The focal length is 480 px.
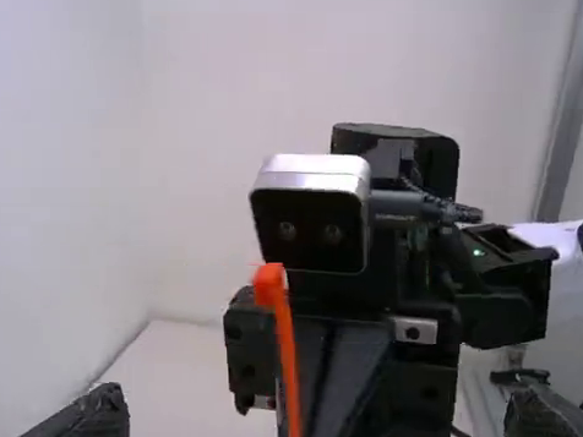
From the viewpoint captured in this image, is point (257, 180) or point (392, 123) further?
point (392, 123)

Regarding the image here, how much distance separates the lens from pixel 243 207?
0.98 m

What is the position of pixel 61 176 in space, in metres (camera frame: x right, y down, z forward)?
(-0.353, -0.064, 0.755)

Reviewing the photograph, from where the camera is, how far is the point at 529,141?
2.777 feet

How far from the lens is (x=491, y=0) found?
0.80 m

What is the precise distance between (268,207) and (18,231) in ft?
2.01

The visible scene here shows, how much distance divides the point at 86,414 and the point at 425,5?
34.71 inches

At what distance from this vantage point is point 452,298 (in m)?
0.26

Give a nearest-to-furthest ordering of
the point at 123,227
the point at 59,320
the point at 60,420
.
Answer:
the point at 60,420 → the point at 59,320 → the point at 123,227

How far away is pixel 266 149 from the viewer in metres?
0.94

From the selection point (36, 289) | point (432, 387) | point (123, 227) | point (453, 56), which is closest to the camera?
point (432, 387)

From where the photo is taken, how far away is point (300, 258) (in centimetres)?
19.1

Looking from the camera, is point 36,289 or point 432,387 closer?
point 432,387

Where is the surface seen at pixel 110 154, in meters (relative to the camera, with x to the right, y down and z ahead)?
(-0.330, -0.116, 0.894)

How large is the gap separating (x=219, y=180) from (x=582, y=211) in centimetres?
68.6

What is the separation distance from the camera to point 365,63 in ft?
2.83

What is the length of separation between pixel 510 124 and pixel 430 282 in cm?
68.9

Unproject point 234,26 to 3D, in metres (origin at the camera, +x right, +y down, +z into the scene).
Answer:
(-0.104, -0.352, 0.890)

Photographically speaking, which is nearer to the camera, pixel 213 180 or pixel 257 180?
pixel 257 180

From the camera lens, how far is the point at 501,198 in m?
0.88

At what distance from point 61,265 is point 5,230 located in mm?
136

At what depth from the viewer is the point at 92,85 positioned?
82.0cm

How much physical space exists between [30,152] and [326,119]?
492 mm
